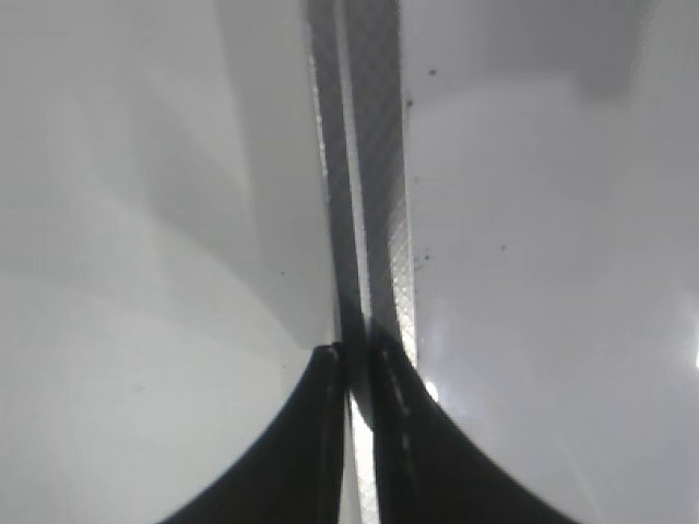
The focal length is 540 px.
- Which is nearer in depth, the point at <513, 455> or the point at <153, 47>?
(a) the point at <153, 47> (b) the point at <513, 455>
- (a) the point at <153, 47>
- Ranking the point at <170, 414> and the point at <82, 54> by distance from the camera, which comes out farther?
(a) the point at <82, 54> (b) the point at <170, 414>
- (b) the point at <170, 414>
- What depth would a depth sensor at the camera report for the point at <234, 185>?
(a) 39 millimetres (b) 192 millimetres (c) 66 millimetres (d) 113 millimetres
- (d) 113 millimetres
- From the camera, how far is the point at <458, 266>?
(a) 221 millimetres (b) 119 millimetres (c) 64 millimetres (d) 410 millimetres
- (b) 119 millimetres
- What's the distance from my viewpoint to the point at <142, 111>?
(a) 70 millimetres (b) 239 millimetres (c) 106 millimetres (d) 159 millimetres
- (c) 106 millimetres
